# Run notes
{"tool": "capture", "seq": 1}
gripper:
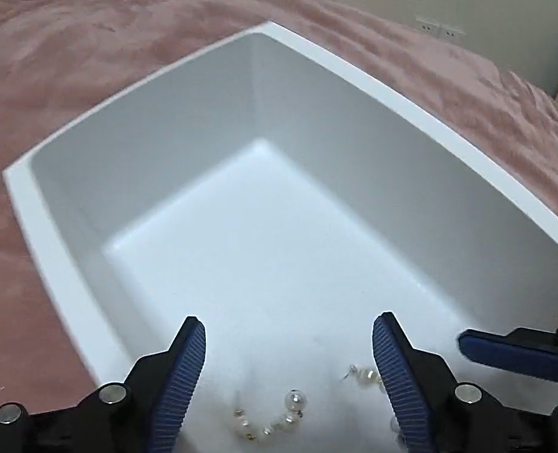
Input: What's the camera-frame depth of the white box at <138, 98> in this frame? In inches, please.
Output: Looks like 7.3 inches.
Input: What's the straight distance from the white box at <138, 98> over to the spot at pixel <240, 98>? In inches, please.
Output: I'd say 3.0 inches.
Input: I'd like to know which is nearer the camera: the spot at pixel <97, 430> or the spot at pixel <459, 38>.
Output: That's the spot at pixel <97, 430>.
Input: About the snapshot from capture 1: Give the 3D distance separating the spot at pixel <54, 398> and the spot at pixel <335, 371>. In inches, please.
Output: approx 6.7 inches
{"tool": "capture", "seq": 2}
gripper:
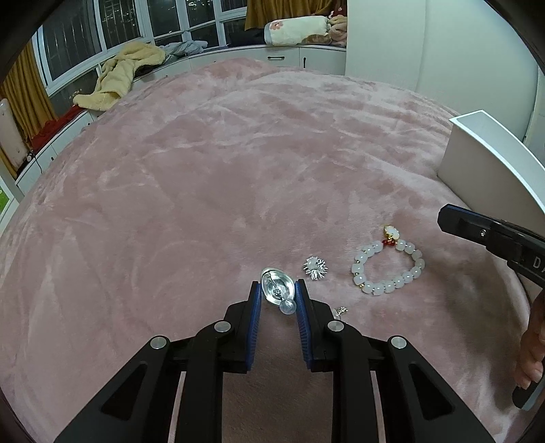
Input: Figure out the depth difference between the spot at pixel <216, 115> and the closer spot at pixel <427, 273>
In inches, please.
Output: Approximately 5.9 inches.
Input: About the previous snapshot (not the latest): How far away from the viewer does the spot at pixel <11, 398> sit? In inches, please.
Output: 6.6 inches or so.
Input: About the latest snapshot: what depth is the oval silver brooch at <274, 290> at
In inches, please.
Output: Roughly 4.6 inches.
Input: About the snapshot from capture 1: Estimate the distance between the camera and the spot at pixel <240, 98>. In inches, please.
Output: Estimated at 9.5 inches.
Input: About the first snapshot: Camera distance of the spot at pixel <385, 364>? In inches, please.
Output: That's 4.1 inches.
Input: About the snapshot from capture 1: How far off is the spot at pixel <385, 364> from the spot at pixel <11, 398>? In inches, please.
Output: That's roughly 8.7 inches.
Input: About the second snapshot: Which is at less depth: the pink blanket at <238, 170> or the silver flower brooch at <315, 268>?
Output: the silver flower brooch
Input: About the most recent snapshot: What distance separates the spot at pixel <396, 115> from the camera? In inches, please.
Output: 11.7 inches from the camera.
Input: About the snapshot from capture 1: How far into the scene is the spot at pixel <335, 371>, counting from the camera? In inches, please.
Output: Somewhere near 7.7 inches.
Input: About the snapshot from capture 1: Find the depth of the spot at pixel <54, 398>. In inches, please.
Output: I'd say 6.8 inches.
